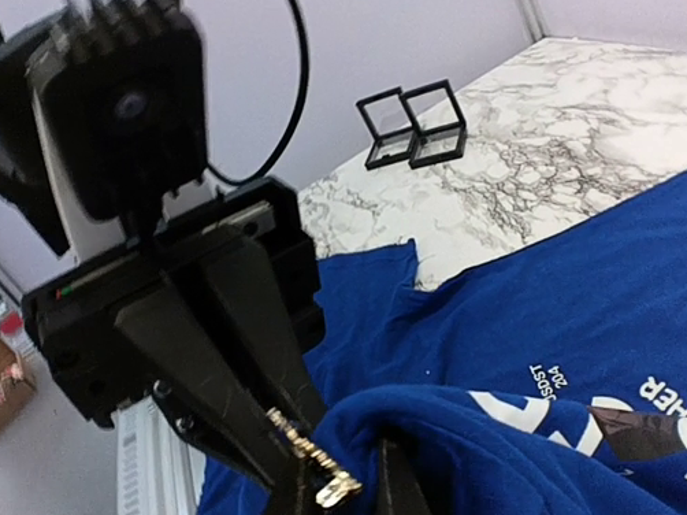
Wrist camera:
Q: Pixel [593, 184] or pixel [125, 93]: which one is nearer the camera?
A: pixel [125, 93]
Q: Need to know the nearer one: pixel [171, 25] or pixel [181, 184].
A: pixel [171, 25]
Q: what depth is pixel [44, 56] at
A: 6.9 cm
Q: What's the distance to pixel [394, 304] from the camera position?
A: 37.3 cm
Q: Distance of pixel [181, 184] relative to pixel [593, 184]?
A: 39.5 cm
